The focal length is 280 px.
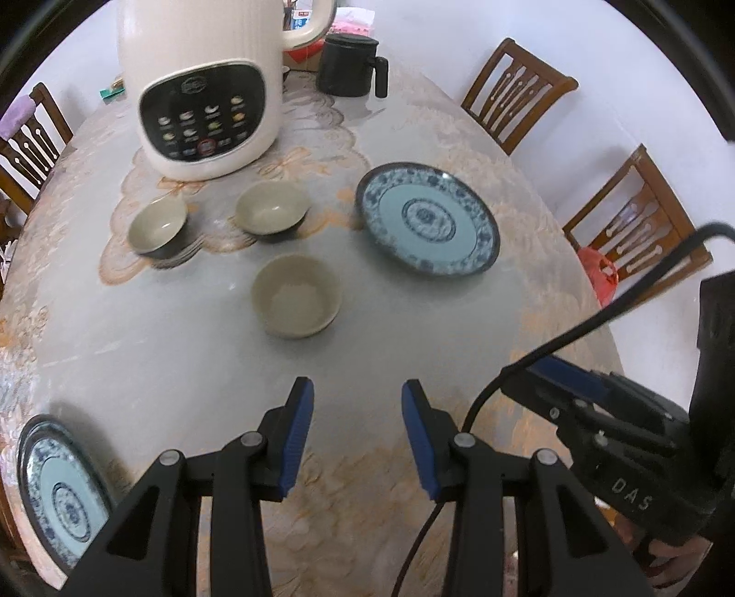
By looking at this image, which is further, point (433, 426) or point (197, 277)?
point (197, 277)

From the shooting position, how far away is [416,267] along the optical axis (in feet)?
0.730

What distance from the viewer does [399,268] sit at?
0.233m

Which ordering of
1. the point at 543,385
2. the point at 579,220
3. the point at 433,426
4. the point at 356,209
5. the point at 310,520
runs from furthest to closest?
the point at 579,220 → the point at 356,209 → the point at 310,520 → the point at 543,385 → the point at 433,426

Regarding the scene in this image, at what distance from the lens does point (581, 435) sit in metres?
0.075

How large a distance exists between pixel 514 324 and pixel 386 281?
0.128 meters

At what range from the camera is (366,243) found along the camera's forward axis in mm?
238

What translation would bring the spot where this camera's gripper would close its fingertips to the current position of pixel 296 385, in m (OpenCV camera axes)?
(-0.023, -0.006, -0.022)

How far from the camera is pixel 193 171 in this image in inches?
8.42

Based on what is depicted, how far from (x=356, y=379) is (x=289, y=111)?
361 mm

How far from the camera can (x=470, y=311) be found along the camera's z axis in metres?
0.229

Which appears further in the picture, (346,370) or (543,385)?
(346,370)

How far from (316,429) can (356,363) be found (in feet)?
0.177

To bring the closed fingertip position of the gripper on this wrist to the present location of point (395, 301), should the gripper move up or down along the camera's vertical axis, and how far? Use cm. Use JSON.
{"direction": "up", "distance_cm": 4.5}

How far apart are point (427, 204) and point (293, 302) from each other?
0.170 metres

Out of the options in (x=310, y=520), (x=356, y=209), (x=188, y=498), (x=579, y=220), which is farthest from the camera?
(x=579, y=220)

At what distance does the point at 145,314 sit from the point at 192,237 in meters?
0.080

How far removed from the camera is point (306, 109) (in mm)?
319

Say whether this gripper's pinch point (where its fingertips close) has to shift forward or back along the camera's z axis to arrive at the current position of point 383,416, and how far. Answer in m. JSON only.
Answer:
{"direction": "forward", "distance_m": 0.055}

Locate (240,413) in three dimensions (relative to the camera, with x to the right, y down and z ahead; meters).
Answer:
(-0.077, 0.067, 0.170)

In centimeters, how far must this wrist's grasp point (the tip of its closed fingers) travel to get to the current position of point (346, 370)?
6.3

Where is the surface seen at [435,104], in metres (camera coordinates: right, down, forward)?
(0.146, -0.382, 0.393)

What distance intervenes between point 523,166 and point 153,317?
126.0 centimetres

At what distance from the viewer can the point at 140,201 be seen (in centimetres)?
22.2

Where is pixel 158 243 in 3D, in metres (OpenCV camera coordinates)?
(-0.175, -0.063, 0.200)

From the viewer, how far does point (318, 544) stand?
0.466 feet

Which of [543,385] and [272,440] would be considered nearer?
[272,440]
